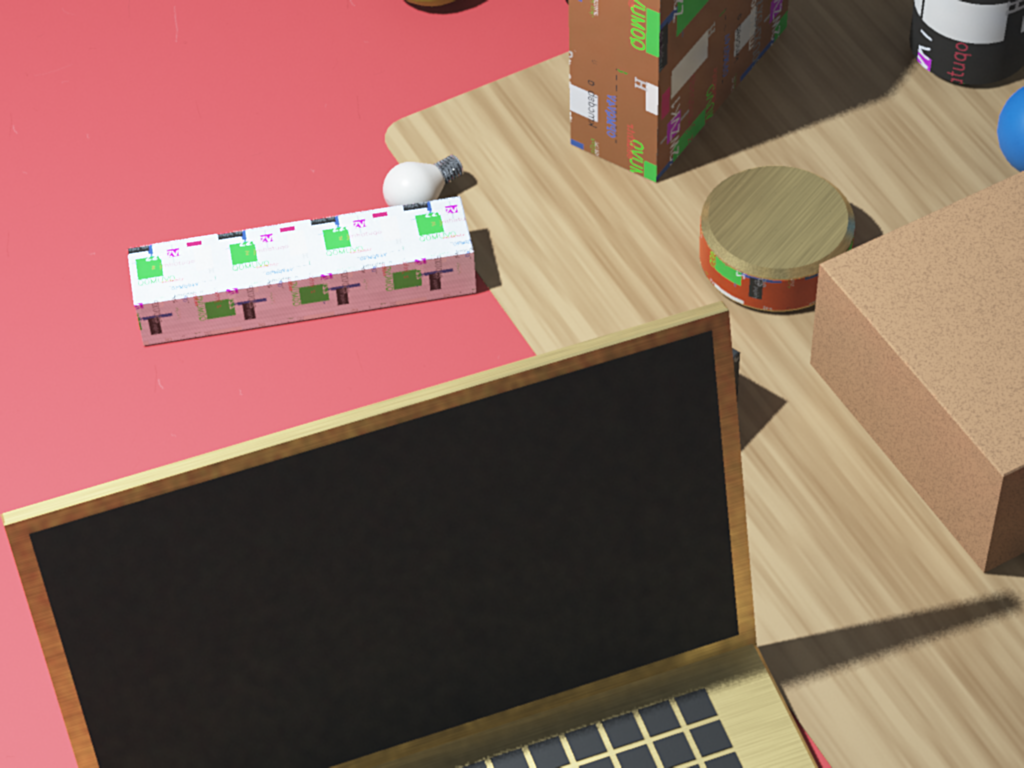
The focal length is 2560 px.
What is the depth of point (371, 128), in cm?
151.4
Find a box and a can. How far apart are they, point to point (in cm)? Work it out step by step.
Box: at (301, 270), depth ≈ 139.7 cm
Can: at (773, 235), depth ≈ 140.3 cm
Gap across the image ≈ 25.9 cm
Depth gap = 140.3 - 139.7 = 0.6 cm
Total distance = √(gap across the image² + depth gap²) = √(25.9² + 0.6²) = 25.9 cm
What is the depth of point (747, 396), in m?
1.378
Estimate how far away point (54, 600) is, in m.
1.113
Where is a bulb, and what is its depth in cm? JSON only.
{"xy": [419, 181], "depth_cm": 144.5}
